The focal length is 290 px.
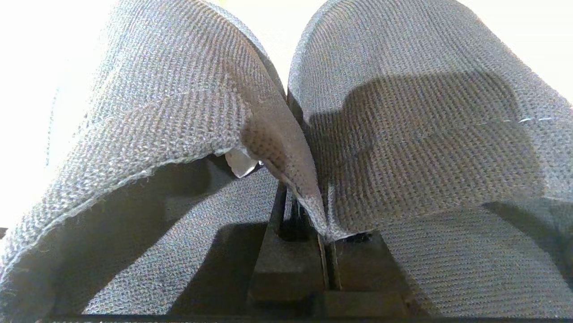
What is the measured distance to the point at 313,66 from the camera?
0.128 metres

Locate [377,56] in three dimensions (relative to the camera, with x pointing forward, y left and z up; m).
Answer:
(0.118, -0.037, 0.044)

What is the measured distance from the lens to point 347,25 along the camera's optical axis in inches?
5.19

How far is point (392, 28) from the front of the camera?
0.124m

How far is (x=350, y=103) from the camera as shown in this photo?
0.111 meters

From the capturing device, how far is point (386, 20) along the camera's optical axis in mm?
127

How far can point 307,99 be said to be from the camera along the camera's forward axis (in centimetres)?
12.1

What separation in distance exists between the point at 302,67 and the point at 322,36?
0.019 metres

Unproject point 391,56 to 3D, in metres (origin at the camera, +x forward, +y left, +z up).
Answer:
(0.117, -0.043, 0.043)

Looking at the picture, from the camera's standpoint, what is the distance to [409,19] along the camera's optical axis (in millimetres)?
125

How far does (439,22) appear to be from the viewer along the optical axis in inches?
4.77

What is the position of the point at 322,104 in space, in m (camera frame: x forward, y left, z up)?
(0.116, -0.014, 0.024)

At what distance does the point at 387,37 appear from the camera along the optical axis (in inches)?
4.82
